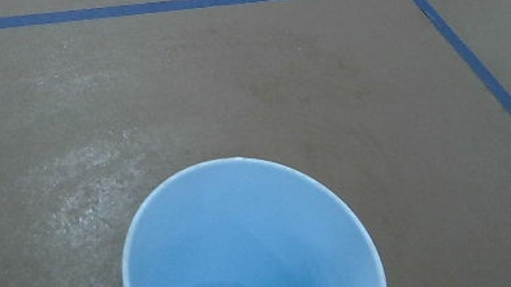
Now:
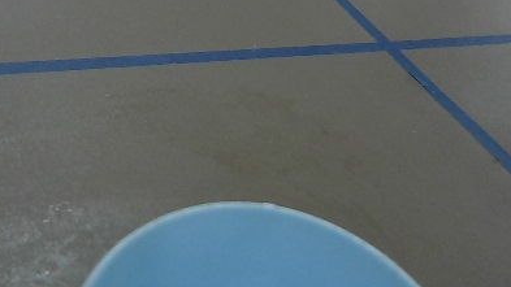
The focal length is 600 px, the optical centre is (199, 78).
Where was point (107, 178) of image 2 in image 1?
[165, 109]
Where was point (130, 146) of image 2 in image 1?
[182, 81]
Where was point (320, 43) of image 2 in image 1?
out of view
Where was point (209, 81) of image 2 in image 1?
[245, 21]
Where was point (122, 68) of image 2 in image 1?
[171, 11]
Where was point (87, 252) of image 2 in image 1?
[154, 167]
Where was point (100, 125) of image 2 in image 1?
[157, 63]
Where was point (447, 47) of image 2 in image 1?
out of view
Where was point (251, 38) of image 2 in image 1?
out of view
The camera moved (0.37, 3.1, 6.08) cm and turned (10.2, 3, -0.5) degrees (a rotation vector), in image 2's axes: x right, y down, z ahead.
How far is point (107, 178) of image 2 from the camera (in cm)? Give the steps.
In image 1: (165, 109)
Lens distortion: small
Without the rotation = (165, 109) rotated by (-10.2, -3, 0.5) degrees = (131, 218)
Parallax in y = 218 - 178 = 40 px
Pixels from centre = 218 - 78 = 140 px
Depth = (focal length * move down - pixels from centre * move ahead) / parallax = (600 * 3.1 - 140 * 6.08) / 40 = (1860 - 851.2) / 40 = 1008.8 / 40 = 25.2 cm
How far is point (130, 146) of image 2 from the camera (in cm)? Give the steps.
In image 1: (182, 81)
Lens distortion: small
Without the rotation = (182, 81) rotated by (-10.2, -3, 0.5) degrees = (149, 189)
Parallax in y = 189 - 146 = 43 px
Pixels from centre = 189 - 78 = 111 px
Depth = (focal length * move down - pixels from centre * move ahead) / parallax = (600 * 3.1 - 111 * 6.08) / 43 = (1860 - 674.88) / 43 = 1185.12 / 43 = 27.6 cm
